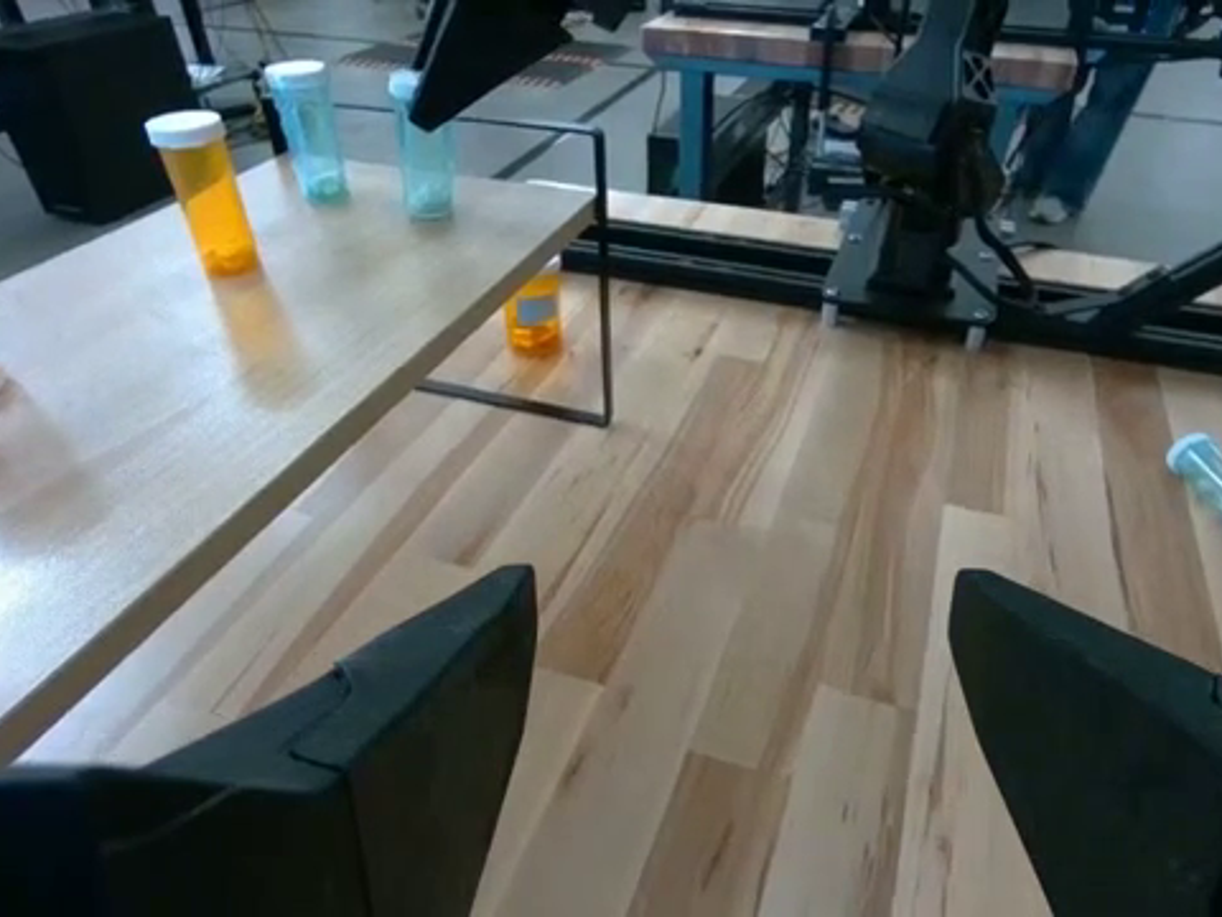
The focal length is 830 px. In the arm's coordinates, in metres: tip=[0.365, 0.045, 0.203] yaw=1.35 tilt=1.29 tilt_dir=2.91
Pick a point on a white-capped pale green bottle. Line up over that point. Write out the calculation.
White-capped pale green bottle: at (421, 149)
Where the gripper would land: below the image
Gap right in the image ≈ -0.134 m
Gap up in the image ≈ 0.322 m
Image right, in the arm's axes = (cos(yaw), sin(yaw)) = (cos(1.35), sin(1.35)) = (0.219, 0.976)
Image up, in the arm's axes = (-sin(yaw), cos(yaw)) = (-0.976, 0.219)
Move = gap right * image right + gap up * image up = -0.134 * (0.219, 0.976) + 0.322 * (-0.976, 0.219) = (-0.344, -0.060) m
Goal = tip + move = (0.365, 0.045) + (-0.344, -0.060) = (0.021, -0.015) m
Distance to move = sqrt((-0.344)^2 + (-0.060)^2) = 0.349 m
Lined up already (within 0.02 m)? 0.349 >= 0.02, so no
